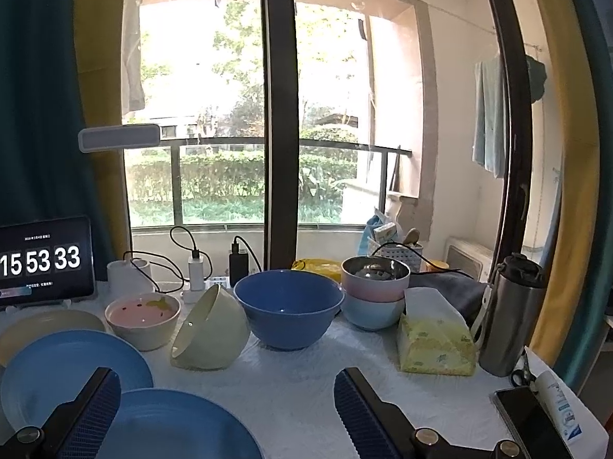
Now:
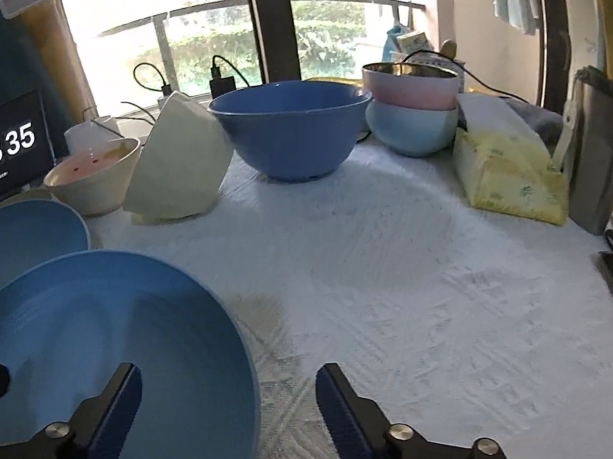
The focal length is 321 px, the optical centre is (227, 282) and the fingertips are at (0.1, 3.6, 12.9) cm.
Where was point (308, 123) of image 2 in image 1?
[300, 321]
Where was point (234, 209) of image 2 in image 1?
[244, 367]
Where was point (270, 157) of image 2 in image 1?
[272, 335]
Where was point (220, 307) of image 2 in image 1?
[245, 429]
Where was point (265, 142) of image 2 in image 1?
[270, 326]
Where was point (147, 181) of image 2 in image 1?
[198, 348]
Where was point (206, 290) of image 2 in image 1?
[238, 422]
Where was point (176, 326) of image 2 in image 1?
[218, 438]
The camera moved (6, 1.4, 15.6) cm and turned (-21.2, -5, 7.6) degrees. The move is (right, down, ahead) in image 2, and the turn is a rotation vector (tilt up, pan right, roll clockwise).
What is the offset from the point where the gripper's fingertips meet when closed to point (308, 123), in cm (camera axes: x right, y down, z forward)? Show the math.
Same point in image 1: (300, 321)
Lens distortion: too large to triangulate
Depth by eye ≈ 22.7 cm
Right of the camera ≈ 6.4 cm
Down from the camera ≈ -12.6 cm
Offset = (right, down, depth) − fingertips = (6.4, -12.6, 22.7) − (0.1, 3.6, 12.9) = (6.3, -16.2, 9.8) cm
Is that point where the fingertips would close? no
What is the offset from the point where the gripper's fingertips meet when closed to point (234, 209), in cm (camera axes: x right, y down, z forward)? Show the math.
Same point in image 1: (244, 367)
Lens distortion: small
With the camera's turn undone = (244, 367) rotated by (21.2, 5, -7.6) degrees = (275, 242)
Shift in x = 275 − 234 = 41 px
Pixels from centre = 275 − 227 = 48 px
Depth = (focal length × move right − pixels from centre × move ahead) / shift = (321 × 6 − 48 × 15.6) / 41 = (1926 − 748.8) / 41 = 1177.2 / 41 = 28.7 cm
Right of the camera = (x − centre x) × depth / focal length = (234 − 227) × 28.7 / 321 = 0.6 cm
Down from the camera = (y − centre y) × depth / focal length = (209 − 282) × 28.7 / 321 = -6.5 cm
Offset = (right, down, depth) − fingertips = (0.6, -6.5, 28.7) − (0.1, 3.6, 12.9) = (0.5, -10.1, 15.8) cm
Is that point where the fingertips would close? no
